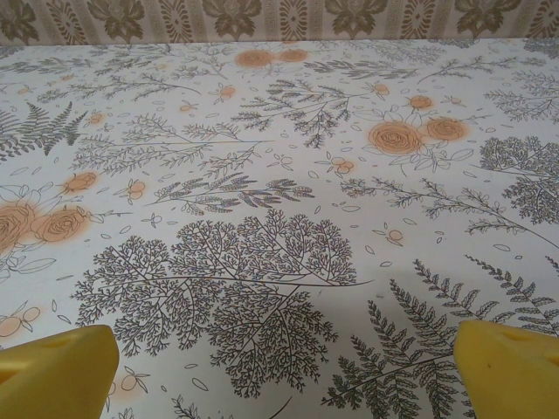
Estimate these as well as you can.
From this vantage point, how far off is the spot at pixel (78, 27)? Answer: approx. 42.5 centimetres
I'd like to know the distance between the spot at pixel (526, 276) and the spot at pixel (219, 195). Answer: approx. 18.6 centimetres
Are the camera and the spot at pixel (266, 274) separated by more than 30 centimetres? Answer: no
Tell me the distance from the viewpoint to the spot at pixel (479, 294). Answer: approx. 17.6 centimetres
